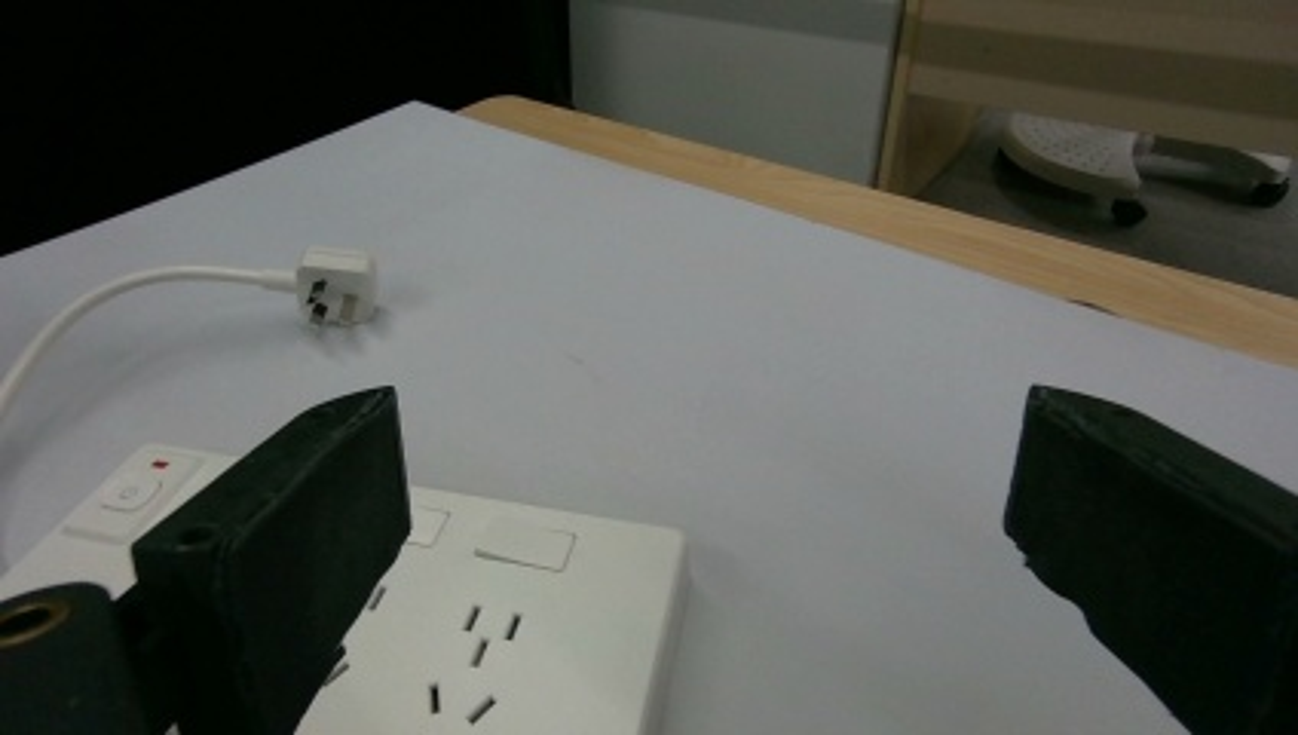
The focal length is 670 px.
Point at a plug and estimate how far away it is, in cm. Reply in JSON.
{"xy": [335, 271], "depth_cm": 32.2}
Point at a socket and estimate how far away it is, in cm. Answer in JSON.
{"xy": [512, 638], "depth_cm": 18.5}
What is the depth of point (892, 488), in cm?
24.3
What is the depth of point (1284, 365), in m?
0.30
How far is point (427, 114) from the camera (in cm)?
56.9
